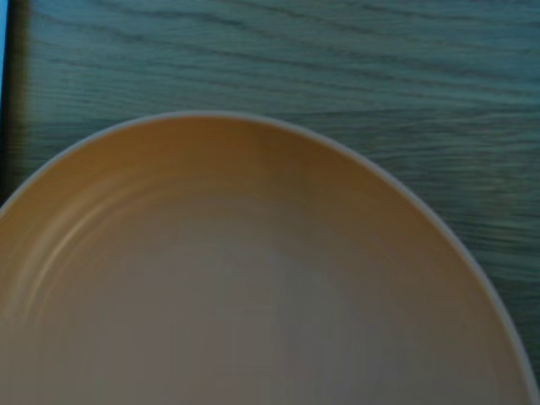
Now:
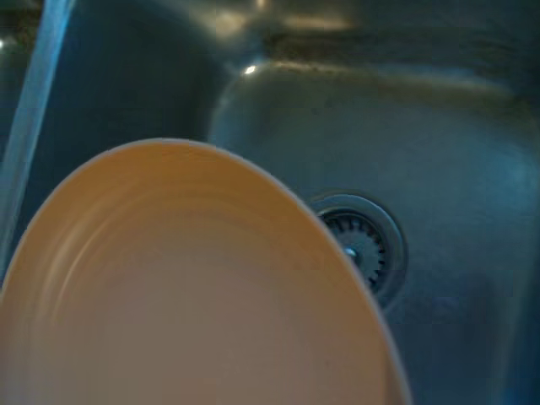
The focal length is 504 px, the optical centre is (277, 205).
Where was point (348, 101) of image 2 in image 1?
out of view
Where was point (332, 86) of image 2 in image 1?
out of view
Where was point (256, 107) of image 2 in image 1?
out of view
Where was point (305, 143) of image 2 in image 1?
out of view
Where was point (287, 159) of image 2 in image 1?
out of view
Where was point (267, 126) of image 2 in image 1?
out of view
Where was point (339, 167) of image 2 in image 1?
out of view
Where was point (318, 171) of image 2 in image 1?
out of view
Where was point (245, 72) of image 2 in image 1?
out of view
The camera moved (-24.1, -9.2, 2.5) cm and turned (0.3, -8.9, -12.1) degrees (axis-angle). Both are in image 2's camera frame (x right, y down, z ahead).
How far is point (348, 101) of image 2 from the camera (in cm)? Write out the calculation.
In image 1: out of view, so can't triangulate
Depth ≈ 48.6 cm
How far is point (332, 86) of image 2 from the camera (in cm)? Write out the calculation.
In image 1: out of view, so can't triangulate
Depth ≈ 49.6 cm
